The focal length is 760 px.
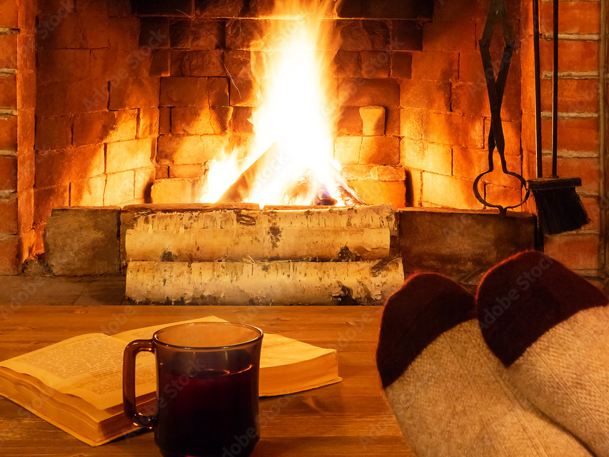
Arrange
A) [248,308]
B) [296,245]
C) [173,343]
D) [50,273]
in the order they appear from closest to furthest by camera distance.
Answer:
[173,343], [248,308], [296,245], [50,273]

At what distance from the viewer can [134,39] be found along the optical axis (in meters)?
2.45

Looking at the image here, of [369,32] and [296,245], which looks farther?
[369,32]

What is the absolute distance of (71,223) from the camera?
1.85 meters

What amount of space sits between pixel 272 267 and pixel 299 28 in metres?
1.18

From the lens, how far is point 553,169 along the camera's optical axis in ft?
5.01

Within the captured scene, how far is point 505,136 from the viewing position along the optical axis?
2.18m

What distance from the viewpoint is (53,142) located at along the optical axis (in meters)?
2.05

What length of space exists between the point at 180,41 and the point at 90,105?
1.36 ft

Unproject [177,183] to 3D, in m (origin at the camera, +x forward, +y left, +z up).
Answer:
(2.59, 0.43, 0.15)

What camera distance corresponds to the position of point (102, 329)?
2.83ft

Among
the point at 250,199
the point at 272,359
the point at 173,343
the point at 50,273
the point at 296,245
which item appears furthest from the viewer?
the point at 250,199

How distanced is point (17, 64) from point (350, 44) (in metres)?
1.11

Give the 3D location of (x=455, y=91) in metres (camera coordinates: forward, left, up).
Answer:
(2.35, -0.47, 0.43)

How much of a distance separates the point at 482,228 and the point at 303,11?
39.9 inches

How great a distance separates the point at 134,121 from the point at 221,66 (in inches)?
13.4

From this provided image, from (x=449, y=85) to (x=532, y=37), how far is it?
0.55 m

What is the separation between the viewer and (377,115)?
102 inches

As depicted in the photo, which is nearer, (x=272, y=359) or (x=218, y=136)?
(x=272, y=359)

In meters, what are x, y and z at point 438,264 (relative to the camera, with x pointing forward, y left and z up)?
(1.86, -0.33, -0.09)

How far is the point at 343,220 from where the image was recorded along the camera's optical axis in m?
1.59

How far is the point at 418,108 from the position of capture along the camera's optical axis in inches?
99.1

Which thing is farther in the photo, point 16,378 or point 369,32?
point 369,32
